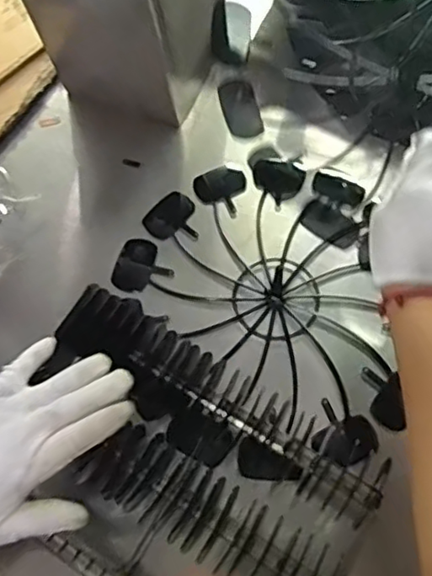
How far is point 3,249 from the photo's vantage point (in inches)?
26.84

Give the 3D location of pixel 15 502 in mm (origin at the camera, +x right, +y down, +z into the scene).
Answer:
(-136, 145, 443)

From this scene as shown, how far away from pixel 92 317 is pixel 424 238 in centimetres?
27.8

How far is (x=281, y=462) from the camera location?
1.790 ft

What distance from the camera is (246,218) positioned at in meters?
0.659

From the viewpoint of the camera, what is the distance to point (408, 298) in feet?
1.417

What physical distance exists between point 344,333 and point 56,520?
301 mm

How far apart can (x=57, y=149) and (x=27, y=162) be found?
0.037m

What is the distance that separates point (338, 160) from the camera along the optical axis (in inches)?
26.64

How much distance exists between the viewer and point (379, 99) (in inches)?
25.25

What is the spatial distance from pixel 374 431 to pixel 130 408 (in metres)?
0.225

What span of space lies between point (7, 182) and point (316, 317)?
0.370 meters

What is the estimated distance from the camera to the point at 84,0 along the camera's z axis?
2.420 feet

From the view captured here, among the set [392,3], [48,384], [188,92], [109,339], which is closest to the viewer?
[48,384]

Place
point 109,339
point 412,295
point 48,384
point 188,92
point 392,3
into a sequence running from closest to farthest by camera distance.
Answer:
1. point 412,295
2. point 48,384
3. point 109,339
4. point 392,3
5. point 188,92

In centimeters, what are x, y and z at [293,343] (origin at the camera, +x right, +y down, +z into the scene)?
(7.6, 5.3, 59.8)

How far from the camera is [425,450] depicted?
0.393 m

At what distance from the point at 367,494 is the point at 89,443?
21.6 cm

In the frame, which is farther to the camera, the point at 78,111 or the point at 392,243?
the point at 78,111

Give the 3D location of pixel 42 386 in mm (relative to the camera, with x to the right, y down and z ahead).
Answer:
(-129, 72, 478)

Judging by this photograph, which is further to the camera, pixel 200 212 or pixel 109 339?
pixel 200 212

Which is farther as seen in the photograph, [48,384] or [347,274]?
[347,274]

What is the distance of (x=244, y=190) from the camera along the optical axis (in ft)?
2.214
